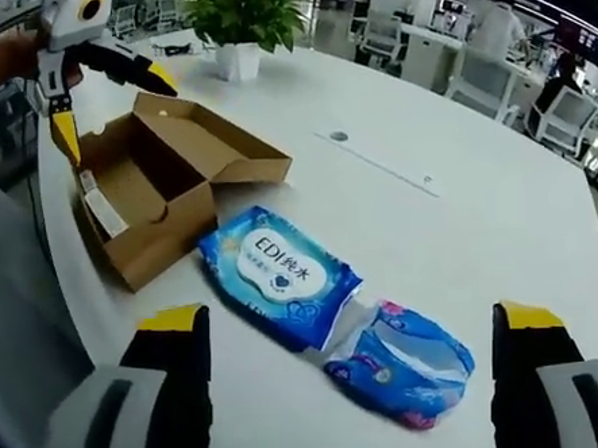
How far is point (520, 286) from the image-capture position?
0.335 metres

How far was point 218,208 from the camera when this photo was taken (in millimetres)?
430

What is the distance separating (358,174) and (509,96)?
1.705m

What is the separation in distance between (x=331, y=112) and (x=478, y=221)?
446 mm

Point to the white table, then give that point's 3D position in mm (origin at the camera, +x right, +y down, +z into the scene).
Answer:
(459,216), at (277, -7, 440)

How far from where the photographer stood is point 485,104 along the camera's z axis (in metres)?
1.525

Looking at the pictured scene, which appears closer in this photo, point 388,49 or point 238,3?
point 238,3

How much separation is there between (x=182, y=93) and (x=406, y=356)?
834 mm

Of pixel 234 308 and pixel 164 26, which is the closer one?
pixel 234 308

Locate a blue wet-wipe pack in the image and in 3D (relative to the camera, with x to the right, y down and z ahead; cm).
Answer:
[280, 274], at (-2.2, 5.7, 31.7)

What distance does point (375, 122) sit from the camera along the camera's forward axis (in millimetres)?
664

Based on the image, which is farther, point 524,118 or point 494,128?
point 524,118

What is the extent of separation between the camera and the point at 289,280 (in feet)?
1.026

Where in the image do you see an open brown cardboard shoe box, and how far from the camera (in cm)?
(149, 186), 44.6 cm

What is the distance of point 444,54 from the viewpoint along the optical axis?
7.951ft

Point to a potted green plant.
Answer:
(242, 22)

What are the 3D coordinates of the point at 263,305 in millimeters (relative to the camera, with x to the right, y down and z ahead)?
(-39, 87, 294)

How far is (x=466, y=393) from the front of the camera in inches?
9.55

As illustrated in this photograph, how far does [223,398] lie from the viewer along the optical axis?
248 millimetres

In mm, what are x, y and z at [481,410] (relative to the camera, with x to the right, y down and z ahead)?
(188, 226, 224)

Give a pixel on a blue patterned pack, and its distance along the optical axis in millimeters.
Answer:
(406, 360), 224 millimeters

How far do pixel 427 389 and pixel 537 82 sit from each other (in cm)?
291.0
